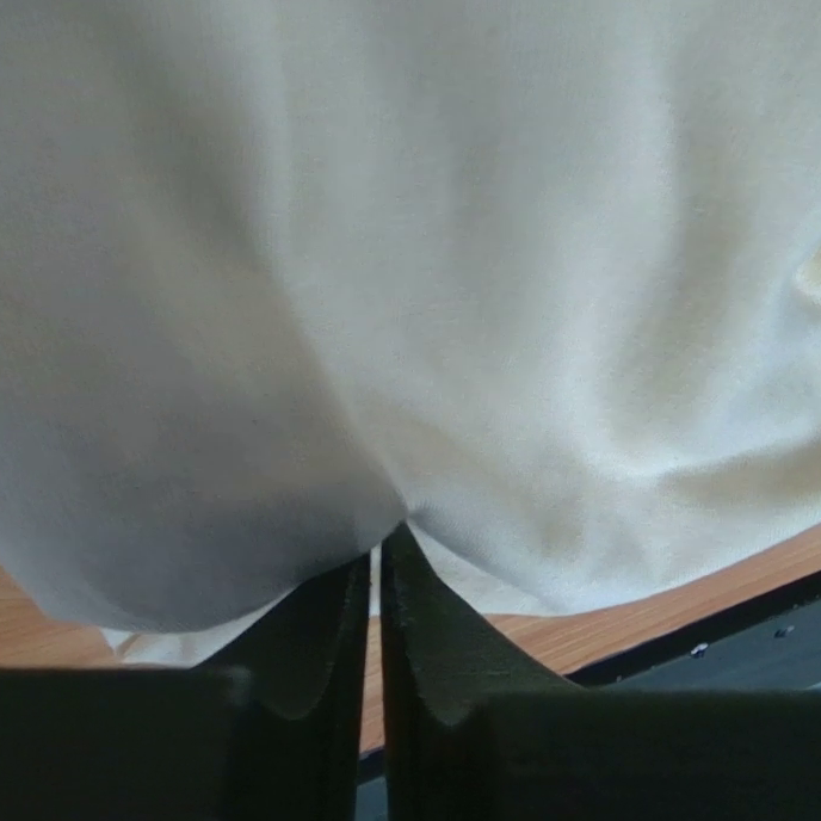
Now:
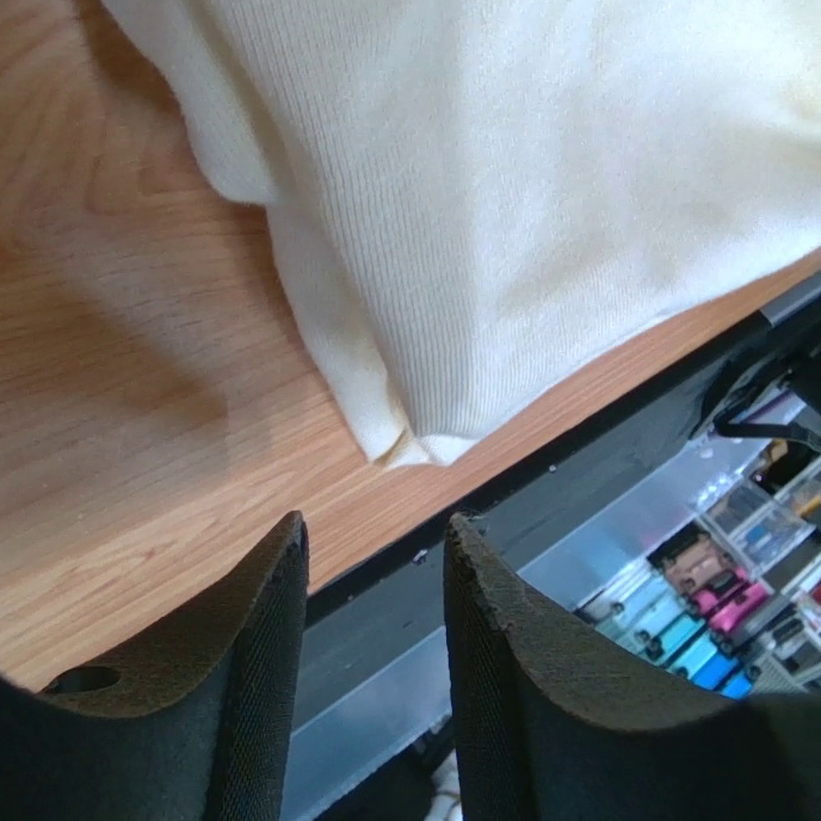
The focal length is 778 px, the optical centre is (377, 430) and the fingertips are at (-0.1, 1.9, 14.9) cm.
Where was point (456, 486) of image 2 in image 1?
[696, 607]
